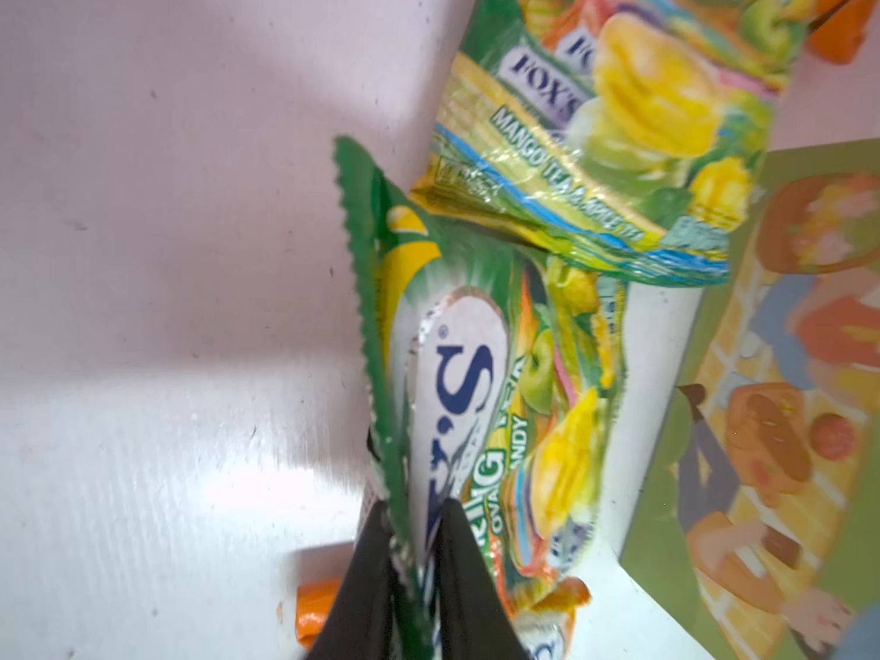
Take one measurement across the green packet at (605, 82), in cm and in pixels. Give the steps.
Physical span ≈ 11.0 cm
Opposite edges: (464, 38), (769, 134)
Span in pixels = √((769 − 464)² + (134 − 38)²) = 320 px
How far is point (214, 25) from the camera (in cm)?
10.9
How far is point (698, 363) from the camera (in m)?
0.195
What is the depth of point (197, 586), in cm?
13.8
